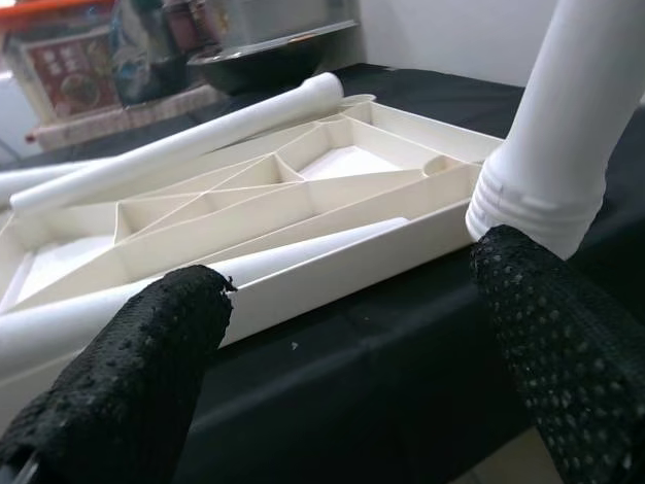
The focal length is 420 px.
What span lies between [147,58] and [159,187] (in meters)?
0.806

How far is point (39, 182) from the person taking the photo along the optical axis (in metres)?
0.430

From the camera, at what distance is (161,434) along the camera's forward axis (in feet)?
0.214

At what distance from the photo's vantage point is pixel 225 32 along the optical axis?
3.014 ft

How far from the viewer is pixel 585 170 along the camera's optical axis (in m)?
0.160

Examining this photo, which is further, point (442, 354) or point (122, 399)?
point (442, 354)

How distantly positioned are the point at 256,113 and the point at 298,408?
0.352 meters

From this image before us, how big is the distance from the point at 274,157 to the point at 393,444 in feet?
0.920

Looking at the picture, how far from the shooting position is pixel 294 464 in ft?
0.642

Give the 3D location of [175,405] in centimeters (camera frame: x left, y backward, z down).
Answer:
(2.5, -7.0, 2.7)

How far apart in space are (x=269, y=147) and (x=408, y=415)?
337 millimetres

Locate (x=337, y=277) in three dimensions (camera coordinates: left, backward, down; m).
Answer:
(-0.008, -0.228, 0.019)

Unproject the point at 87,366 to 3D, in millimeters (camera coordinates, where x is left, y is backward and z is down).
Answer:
(34, -61, 18)

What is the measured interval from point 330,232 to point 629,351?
207mm

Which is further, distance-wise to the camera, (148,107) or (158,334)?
(148,107)

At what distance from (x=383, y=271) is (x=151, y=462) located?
185mm

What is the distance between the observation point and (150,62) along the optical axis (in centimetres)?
106.6

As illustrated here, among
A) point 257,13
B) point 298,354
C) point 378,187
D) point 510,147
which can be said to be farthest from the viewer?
point 257,13

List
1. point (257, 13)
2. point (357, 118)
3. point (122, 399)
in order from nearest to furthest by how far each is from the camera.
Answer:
point (122, 399), point (357, 118), point (257, 13)

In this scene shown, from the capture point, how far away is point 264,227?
316 millimetres

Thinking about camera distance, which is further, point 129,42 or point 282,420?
point 129,42

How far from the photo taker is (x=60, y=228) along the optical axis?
15.75 inches

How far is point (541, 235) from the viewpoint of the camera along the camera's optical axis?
0.575ft
